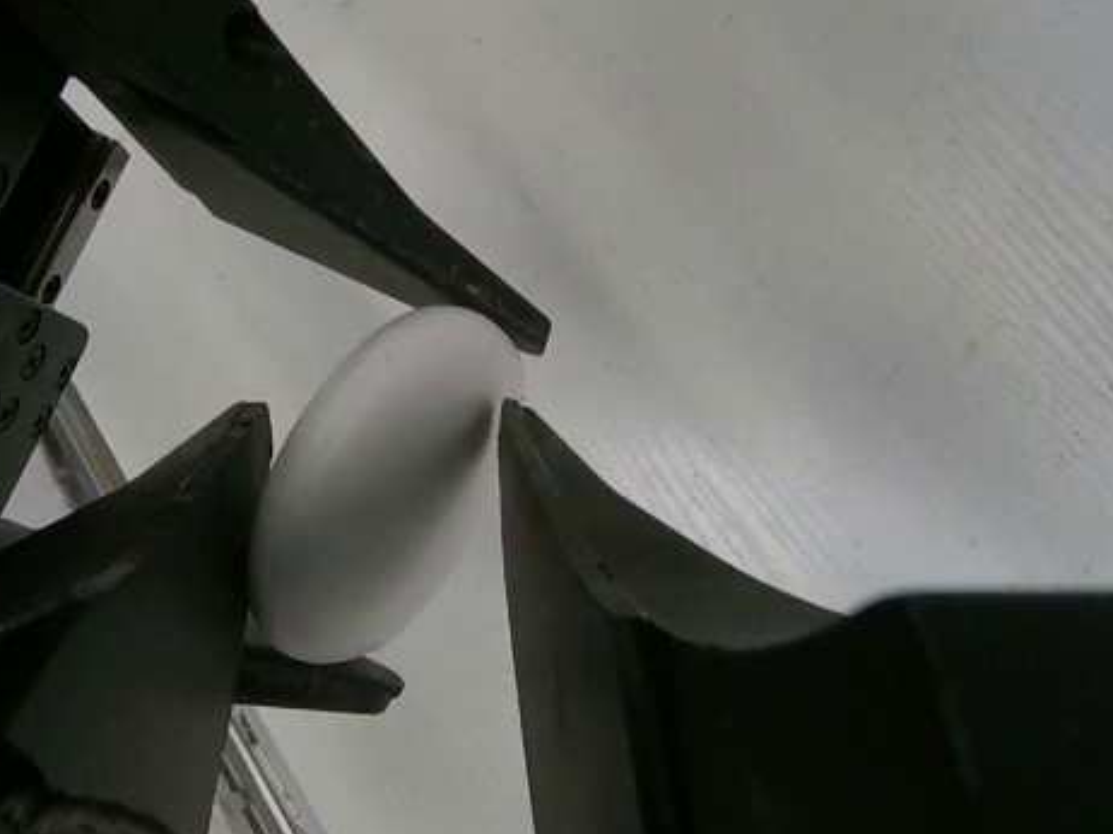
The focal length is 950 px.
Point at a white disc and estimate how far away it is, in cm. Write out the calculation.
Pixel: (384, 466)
Opposite edges: (294, 657), (466, 312)
Apparent span = sqrt((466 - 294)**2 + (657 - 312)**2) = 385 px
Physical span ~ 5.5 cm
Distance = focal length * physical span / apparent span = 950 * 5.5 / 385 = 13.6 cm
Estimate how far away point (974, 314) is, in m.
0.25
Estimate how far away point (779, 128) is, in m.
0.27
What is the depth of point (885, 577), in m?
0.26
